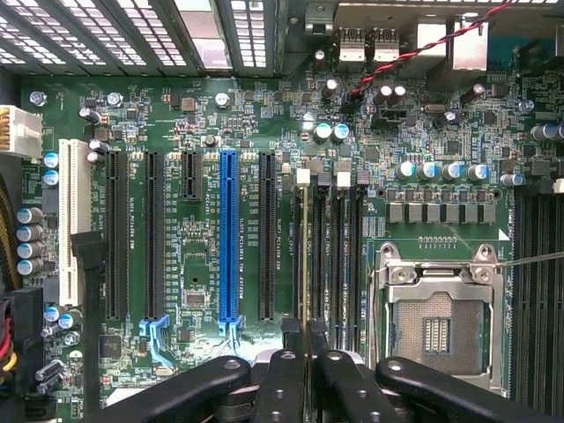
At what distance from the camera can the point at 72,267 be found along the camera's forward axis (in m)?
0.18

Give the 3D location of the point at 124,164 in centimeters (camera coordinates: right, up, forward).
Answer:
(-8.6, 2.8, 19.0)

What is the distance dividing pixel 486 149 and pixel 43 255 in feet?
0.84

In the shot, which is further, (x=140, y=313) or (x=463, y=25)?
(x=140, y=313)

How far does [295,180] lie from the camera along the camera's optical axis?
193 millimetres

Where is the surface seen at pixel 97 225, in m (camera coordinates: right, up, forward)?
(-0.102, -0.005, 0.191)

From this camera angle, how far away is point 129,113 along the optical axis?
7.49 inches

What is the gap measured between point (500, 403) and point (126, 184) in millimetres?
186

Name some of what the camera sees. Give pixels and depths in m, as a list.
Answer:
- CPU socket (438, 330): 0.195 m

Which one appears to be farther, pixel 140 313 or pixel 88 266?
pixel 140 313

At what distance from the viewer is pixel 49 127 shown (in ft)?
0.62

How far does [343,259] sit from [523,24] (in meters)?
0.15

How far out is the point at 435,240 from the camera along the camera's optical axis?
19.5 centimetres

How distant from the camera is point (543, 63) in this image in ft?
0.59

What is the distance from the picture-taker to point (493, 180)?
19.6 centimetres

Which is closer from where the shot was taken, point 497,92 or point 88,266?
point 88,266

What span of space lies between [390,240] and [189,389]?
14.0 centimetres

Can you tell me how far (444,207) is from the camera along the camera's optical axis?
190 millimetres
